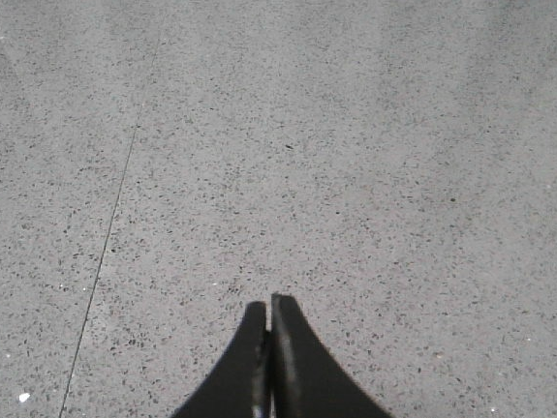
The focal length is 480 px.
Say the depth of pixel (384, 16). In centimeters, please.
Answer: 51.5
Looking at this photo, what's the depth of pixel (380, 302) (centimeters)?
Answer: 29.0
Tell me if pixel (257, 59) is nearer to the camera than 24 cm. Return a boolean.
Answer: false
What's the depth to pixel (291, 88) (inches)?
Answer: 16.8
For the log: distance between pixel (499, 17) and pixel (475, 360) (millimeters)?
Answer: 402
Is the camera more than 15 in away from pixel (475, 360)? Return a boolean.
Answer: false
